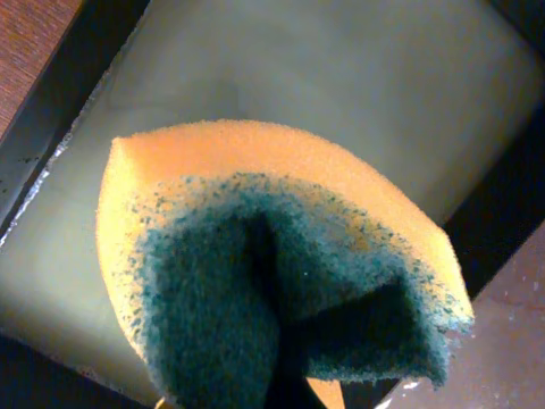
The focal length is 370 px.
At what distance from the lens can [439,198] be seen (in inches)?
7.65

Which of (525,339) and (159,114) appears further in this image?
(525,339)

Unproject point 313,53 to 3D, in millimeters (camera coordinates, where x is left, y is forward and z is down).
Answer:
(-18, 166, -67)

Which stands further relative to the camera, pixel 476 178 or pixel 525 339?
pixel 525 339

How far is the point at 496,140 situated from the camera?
0.628ft

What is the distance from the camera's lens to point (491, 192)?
186mm

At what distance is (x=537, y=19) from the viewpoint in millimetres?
168

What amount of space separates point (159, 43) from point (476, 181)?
16.7 cm

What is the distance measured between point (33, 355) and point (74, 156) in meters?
0.10

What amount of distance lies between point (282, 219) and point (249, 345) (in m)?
0.03

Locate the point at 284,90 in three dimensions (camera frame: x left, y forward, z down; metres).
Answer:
(-0.005, 0.167, -0.051)

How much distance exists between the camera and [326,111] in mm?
173

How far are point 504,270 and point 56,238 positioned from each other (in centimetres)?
23.7

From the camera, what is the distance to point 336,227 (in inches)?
2.81

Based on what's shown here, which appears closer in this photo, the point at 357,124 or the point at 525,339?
the point at 357,124

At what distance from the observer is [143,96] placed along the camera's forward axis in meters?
0.16

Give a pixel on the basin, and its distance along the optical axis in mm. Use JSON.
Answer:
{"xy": [19, 205], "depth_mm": 155}

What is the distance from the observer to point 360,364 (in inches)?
3.18
